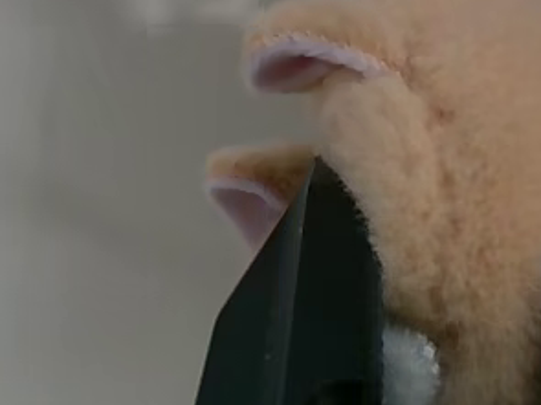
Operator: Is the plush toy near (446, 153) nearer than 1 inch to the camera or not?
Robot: nope
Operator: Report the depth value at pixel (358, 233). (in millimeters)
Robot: 67 millimeters or so.
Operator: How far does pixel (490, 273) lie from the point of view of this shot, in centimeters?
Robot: Its depth is about 6.3 centimeters.
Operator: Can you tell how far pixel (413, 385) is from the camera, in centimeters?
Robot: It's about 6.6 centimeters away.
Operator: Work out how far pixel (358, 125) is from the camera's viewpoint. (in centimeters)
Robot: 7.1 centimeters, roughly.
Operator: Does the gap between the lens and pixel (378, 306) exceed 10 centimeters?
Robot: nope
